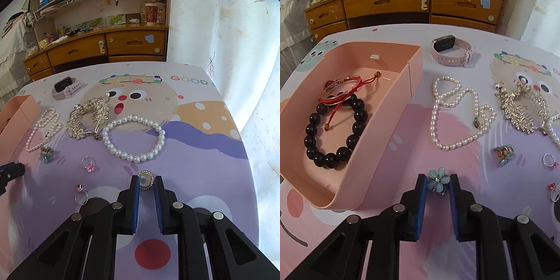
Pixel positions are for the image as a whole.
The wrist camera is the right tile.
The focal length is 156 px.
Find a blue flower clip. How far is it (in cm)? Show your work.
Pixel: (439, 178)
Opposite edges: (432, 191), (443, 167)
Apparent size = sqrt((443 - 432)^2 + (191 - 167)^2) = 26 px
True size ≈ 2.2 cm
Depth = focal length * true size / apparent size = 156 * 2.2 / 26 = 13.2 cm
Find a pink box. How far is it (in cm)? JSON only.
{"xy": [347, 119], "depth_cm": 15.3}
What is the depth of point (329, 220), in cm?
10.6
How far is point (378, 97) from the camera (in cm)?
16.9
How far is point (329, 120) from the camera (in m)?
0.140
